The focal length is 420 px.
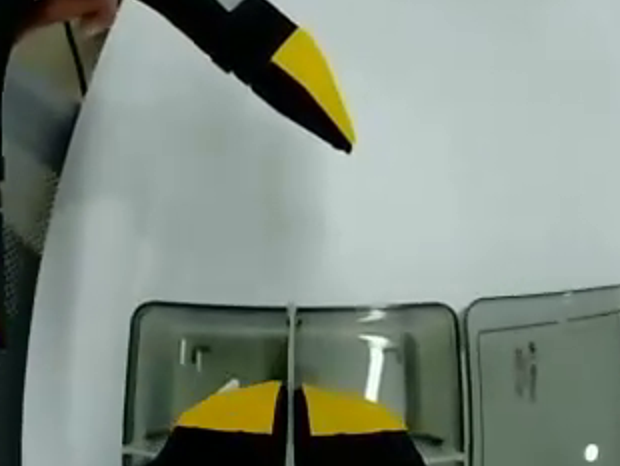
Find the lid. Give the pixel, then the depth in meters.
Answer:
[561, 399], 0.145 meters

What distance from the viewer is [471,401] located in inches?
5.40

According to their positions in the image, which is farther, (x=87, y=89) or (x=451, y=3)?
(x=451, y=3)

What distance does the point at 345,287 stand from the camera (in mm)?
192

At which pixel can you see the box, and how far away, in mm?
[193, 365], 177 mm

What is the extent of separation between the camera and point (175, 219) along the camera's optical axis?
8.08 inches

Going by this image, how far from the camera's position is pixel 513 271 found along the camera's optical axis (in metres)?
0.194

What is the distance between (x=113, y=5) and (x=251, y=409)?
0.583 feet

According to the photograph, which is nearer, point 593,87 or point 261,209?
point 261,209

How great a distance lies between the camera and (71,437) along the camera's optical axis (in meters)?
0.163

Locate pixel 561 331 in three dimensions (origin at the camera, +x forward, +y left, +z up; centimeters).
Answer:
(15.6, -10.7, -4.4)

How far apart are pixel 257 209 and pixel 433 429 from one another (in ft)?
0.427

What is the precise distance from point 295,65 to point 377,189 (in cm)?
8.8

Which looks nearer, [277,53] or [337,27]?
[277,53]

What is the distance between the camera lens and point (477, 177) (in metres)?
0.214

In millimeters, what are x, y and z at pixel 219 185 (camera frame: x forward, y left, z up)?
(212, 47, 24)

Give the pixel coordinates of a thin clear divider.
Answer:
(291,345)

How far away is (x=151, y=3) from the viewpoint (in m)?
0.140

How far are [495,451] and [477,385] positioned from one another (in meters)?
0.029

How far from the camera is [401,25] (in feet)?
0.847
